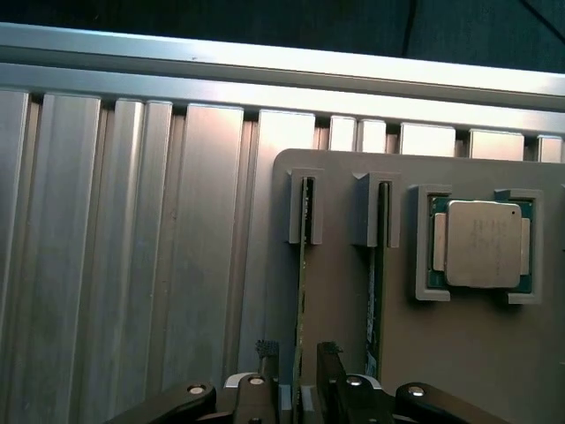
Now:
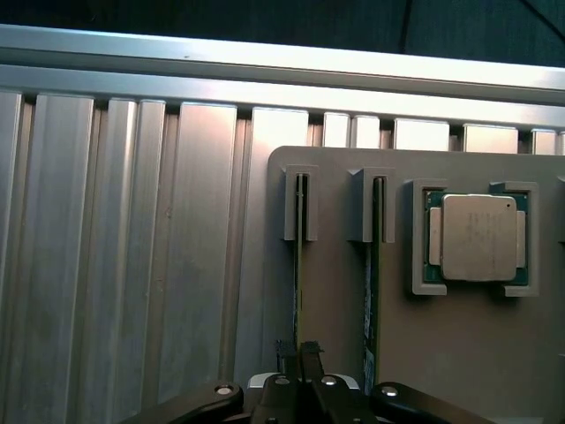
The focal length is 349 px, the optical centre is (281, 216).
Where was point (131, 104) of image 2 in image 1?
[137, 105]
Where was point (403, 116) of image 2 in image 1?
[409, 120]
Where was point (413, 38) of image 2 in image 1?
[416, 42]
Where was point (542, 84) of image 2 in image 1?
[549, 90]
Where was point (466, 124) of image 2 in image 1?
[472, 130]
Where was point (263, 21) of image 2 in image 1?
[267, 21]
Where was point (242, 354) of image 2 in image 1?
[245, 356]
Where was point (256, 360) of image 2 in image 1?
[259, 362]
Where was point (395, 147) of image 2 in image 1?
[401, 151]
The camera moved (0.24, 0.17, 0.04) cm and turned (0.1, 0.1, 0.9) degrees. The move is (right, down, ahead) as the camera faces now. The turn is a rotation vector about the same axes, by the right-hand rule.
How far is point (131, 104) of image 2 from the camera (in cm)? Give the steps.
Match in image 1: (137, 105)
Lens distortion: small
Corrected for the turn = (137, 105) rotated by (-0.1, -0.1, -0.9) degrees = (135, 108)
Disparity in x = 135 - 131 = 4 px, too small to triangulate
Depth by eye ≈ 19.2 cm
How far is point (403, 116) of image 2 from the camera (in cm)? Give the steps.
Match in image 1: (409, 120)
Lens distortion: small
Corrected for the turn = (409, 120) rotated by (-0.1, -0.1, -0.9) degrees = (407, 119)
Disparity in x = 407 - 403 = 4 px, too small to triangulate
Depth by eye ≈ 19.6 cm
